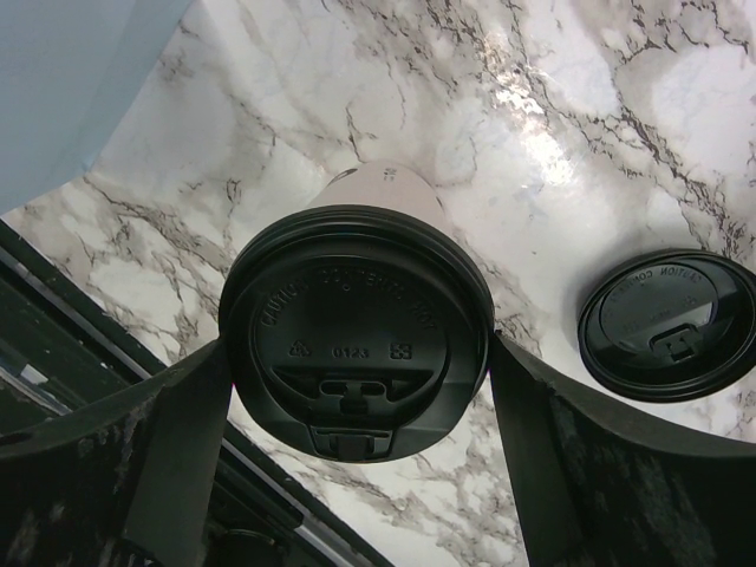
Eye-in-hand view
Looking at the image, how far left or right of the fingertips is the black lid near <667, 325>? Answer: The lateral offset of the black lid near <667, 325> from the gripper fingertips is 16.5 centimetres right.
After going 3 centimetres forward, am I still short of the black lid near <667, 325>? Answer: Yep.
